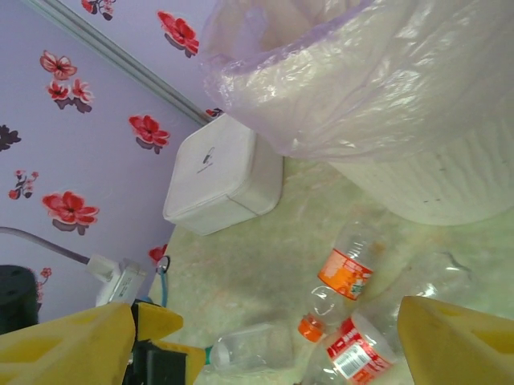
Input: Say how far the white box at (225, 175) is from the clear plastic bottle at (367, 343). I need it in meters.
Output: Estimated: 0.356 meters.
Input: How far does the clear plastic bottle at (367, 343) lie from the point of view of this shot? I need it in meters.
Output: It's 0.306 meters away.
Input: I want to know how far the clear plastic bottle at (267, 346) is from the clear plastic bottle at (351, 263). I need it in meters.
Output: Around 0.175 meters, point to point.
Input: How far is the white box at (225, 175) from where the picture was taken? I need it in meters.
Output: That's 0.563 meters.
